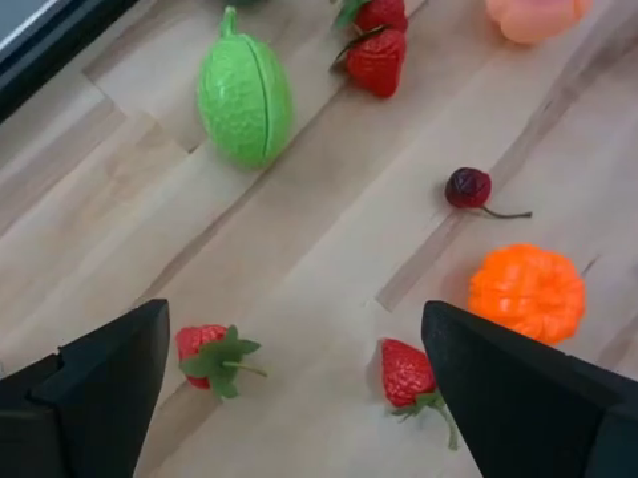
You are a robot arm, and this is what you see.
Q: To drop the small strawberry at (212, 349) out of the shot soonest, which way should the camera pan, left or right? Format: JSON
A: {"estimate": "right"}
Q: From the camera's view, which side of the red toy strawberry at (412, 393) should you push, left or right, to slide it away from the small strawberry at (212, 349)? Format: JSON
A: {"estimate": "left"}
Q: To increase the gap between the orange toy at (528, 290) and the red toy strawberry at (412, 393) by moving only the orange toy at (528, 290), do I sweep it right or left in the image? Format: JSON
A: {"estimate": "right"}
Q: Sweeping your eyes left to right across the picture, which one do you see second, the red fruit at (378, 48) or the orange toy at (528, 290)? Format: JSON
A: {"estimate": "the orange toy"}
